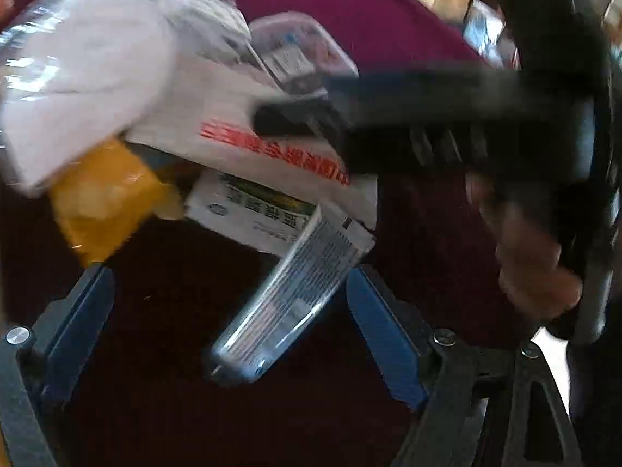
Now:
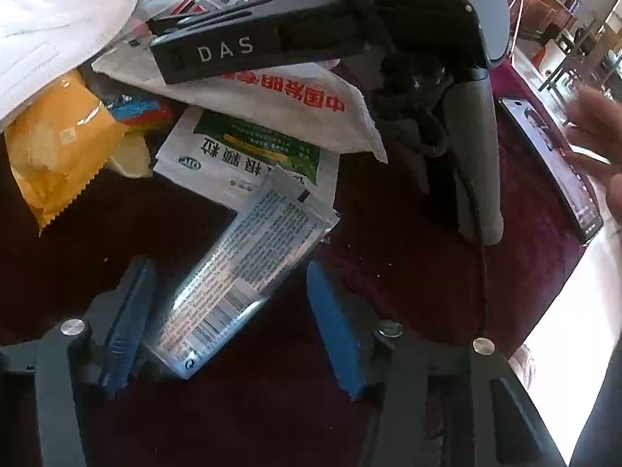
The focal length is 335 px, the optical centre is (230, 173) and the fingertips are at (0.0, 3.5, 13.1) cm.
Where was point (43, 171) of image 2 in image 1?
[92, 221]
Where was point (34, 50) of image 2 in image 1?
[83, 109]
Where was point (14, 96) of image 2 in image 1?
[66, 152]
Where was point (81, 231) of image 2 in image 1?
[125, 271]
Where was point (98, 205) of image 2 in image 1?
[139, 247]
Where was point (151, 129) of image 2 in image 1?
[180, 175]
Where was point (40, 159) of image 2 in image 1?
[91, 212]
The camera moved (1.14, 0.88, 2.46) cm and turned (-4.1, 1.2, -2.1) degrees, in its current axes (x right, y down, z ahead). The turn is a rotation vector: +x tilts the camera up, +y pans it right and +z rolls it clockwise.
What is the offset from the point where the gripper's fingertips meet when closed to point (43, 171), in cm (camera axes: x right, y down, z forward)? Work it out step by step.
In image 1: (92, 221)
Lens distortion: too large to triangulate
Depth ≈ 11.8 cm
Right of the camera ≈ -7.4 cm
Down from the camera ≈ -0.1 cm
Offset = (right, down, depth) − fingertips = (-7.4, -0.1, 11.8) − (0.0, 3.5, 13.1) = (-7.4, -3.6, -1.3) cm
Between the fingers? no
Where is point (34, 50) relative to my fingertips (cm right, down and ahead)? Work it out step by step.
In image 1: (83, 109)
Lens distortion: too large to triangulate
Depth ≈ 12.3 cm
Right of the camera ≈ -8.7 cm
Down from the camera ≈ -5.4 cm
Offset = (right, down, depth) − fingertips = (-8.7, -5.4, 12.3) − (0.0, 3.5, 13.1) = (-8.7, -8.9, -0.8) cm
Between the fingers? no
